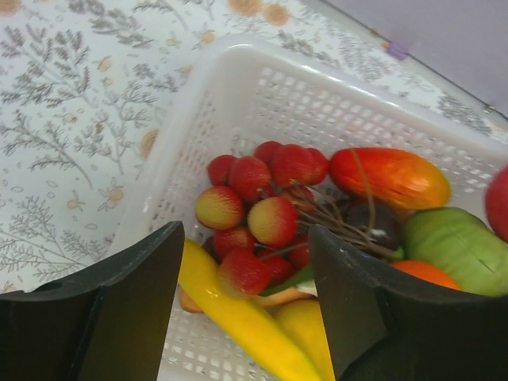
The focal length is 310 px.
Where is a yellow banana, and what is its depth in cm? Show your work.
Position in the image: (252, 329)
Endpoints: (229, 335), (259, 305)
Span in pixels = √((259 - 229)² + (335 - 305)²) = 42 px
True span ≈ 3.4 cm
Depth = focal length · true span / span in pixels = 310 · 3.4 / 42 = 25.1 cm
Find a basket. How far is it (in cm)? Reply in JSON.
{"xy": [251, 93], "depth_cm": 28.6}
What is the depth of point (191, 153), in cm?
26.2
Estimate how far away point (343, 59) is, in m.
0.373
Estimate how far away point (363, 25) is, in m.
0.399
